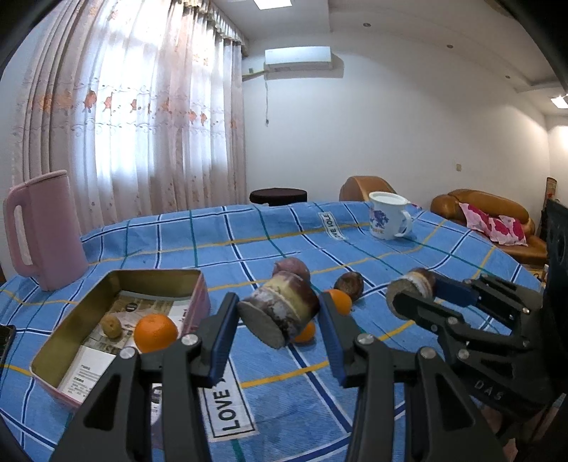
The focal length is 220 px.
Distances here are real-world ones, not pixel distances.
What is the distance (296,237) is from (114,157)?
1.156 m

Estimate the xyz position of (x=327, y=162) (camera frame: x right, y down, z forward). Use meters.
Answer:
(0.598, -0.956, 2.421)

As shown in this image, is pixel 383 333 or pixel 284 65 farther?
pixel 284 65

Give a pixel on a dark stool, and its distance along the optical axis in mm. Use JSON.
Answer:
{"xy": [279, 196], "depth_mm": 2119}

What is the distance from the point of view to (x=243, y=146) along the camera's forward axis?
7.730 feet

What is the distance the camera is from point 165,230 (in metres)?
0.423

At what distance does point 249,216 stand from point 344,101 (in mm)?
2446

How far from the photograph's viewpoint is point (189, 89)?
128.9 cm

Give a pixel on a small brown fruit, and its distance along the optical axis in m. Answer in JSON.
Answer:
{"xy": [112, 326], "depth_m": 0.177}

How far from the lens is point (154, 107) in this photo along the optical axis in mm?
1073

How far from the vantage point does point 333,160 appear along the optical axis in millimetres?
2396

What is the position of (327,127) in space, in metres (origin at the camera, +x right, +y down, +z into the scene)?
(0.588, -1.367, 2.262)

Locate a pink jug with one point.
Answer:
(43, 231)

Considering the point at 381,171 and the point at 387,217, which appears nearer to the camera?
the point at 387,217

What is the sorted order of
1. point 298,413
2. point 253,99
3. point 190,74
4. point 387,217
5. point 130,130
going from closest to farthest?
point 298,413 → point 387,217 → point 130,130 → point 190,74 → point 253,99

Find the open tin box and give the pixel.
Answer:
(194, 284)

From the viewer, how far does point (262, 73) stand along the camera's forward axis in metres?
2.123

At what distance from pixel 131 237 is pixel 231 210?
238 mm

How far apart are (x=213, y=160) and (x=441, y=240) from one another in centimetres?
205.7

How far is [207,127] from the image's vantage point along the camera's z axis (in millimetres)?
1732

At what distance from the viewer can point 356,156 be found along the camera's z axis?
2321mm
